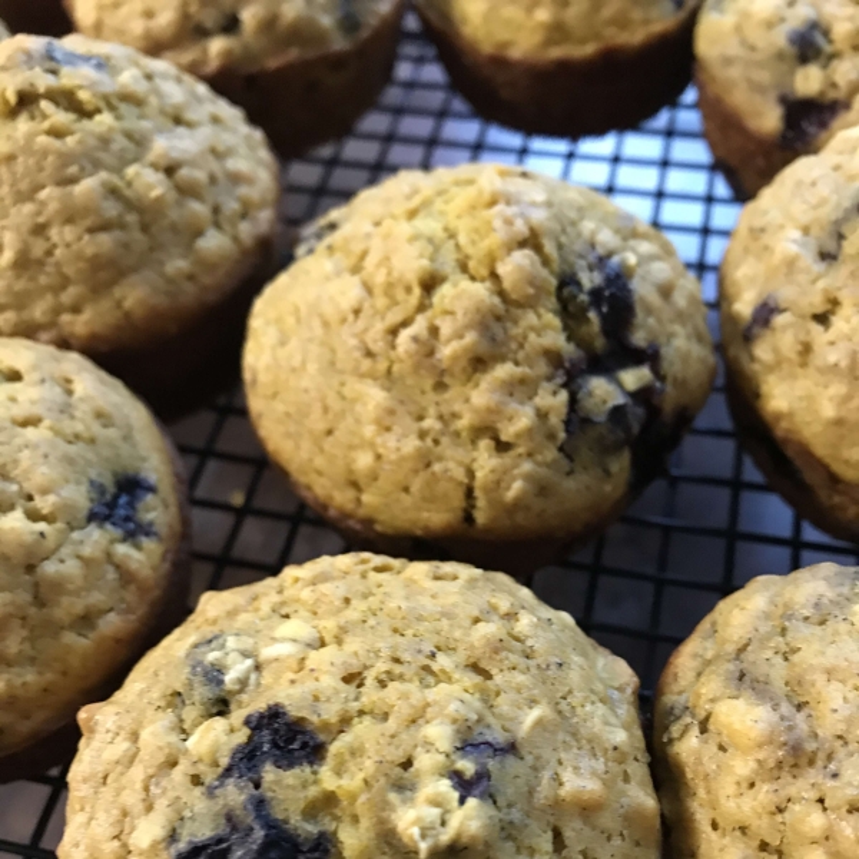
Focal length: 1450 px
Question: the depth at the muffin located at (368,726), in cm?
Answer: It's about 18.2 centimeters away.

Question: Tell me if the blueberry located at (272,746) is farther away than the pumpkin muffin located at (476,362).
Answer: No

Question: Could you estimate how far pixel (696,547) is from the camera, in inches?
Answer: Looks like 10.8 inches.

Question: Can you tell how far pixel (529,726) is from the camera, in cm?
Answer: Roughly 18.4 centimeters from the viewpoint.

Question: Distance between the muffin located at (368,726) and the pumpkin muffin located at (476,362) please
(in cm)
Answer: Roughly 6.1 centimeters.

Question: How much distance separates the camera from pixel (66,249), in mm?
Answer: I'd estimate 241 millimeters.

